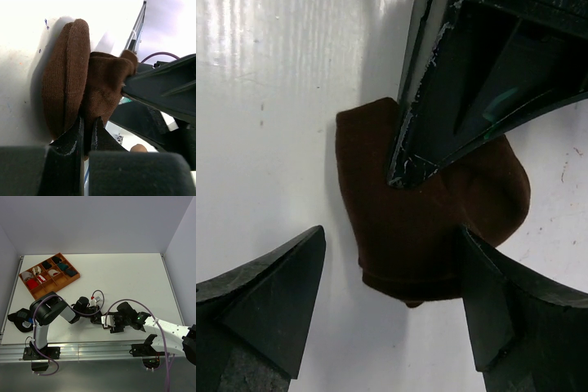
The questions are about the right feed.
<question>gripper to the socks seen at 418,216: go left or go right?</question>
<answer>right</answer>
